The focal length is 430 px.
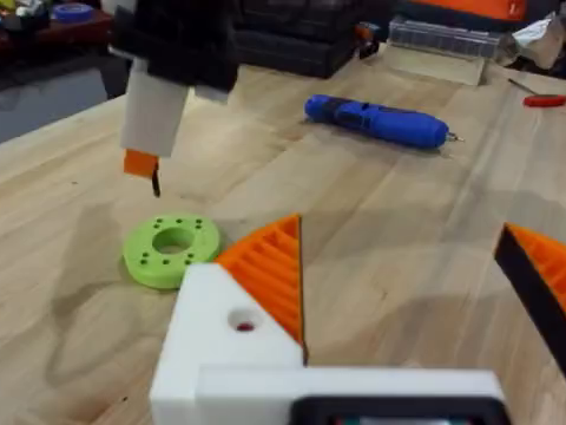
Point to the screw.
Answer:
(153, 183)

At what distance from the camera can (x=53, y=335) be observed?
34.3cm

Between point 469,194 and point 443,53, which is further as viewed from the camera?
point 443,53

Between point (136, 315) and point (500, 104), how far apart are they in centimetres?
66.8

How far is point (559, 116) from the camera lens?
684mm

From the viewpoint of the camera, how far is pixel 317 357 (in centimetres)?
32.8

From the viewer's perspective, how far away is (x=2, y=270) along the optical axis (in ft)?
1.31

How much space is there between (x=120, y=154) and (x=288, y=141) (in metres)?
0.22

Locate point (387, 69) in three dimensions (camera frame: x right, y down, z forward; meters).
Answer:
(0.208, -0.285, 0.850)

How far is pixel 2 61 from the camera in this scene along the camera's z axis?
1351 mm

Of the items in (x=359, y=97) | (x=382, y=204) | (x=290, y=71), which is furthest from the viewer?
(x=290, y=71)

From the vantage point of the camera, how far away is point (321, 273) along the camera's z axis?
399 mm

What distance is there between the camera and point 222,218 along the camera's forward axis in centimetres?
46.3

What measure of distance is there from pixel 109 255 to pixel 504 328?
1.181 feet

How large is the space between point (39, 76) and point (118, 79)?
3.383ft

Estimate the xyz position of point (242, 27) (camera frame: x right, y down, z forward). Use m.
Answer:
(-0.076, -0.346, 0.813)

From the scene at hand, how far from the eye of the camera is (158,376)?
133 millimetres

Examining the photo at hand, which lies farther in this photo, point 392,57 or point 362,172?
point 392,57
